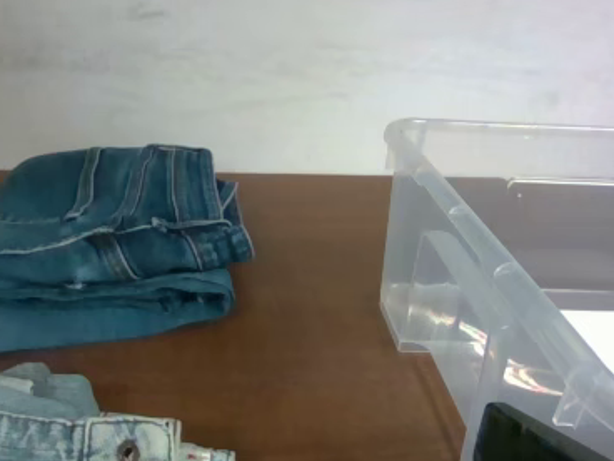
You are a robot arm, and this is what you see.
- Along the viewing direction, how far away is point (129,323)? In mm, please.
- 358 millimeters or so.
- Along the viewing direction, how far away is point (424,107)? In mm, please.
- 640 millimeters or so.
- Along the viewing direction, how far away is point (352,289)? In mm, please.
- 448 millimeters or so.
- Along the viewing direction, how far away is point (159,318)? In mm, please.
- 367 millimeters or so.
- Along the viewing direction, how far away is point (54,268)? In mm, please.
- 334 millimeters or so.
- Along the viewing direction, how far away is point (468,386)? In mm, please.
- 324 millimeters or so.
